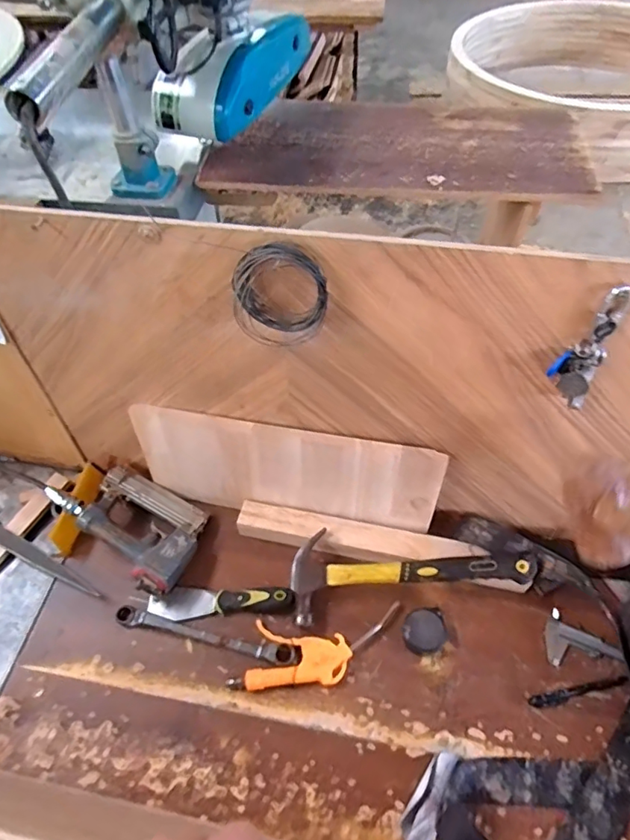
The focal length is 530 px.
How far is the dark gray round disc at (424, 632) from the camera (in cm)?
72.3
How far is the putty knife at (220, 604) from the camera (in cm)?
73.6
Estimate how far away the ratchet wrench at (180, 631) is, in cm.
72.3
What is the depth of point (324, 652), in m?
0.70
